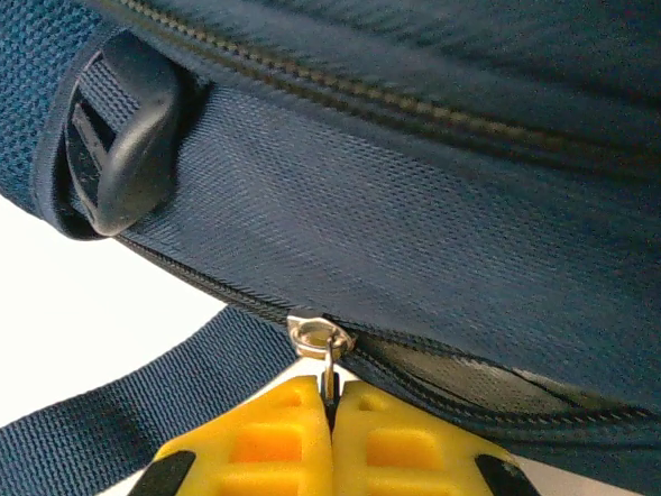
(1) Estimate how far from the lens the black buckle at pixel (129,146) is. Give it in meters. Format: JSON
Solution: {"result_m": 0.070}
(2) Need to know the nearer one: the webbing strap at pixel (107,432) or the spot at pixel (14,226). Format: JSON
Solution: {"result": "webbing strap at pixel (107,432)"}
(3) Estimate the true distance between the spot at pixel (203,444) and the webbing strap at pixel (107,432). Give it in meters. Format: JSON
Solution: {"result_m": 0.067}
(4) Is the spot at pixel (203,459) in excess of 0.15 meters from the lens? Format: JSON
Solution: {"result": false}
(5) Range to the spot at pixel (203,444) in meters? Format: JSON
Solution: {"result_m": 0.066}
(6) Tell me the distance between the camera and the spot at pixel (318,262). Give it in meters. Format: JSON
Solution: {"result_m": 0.071}
(7) Depth reading at the spot at pixel (328,455) in meters? Format: JSON
Solution: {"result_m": 0.064}
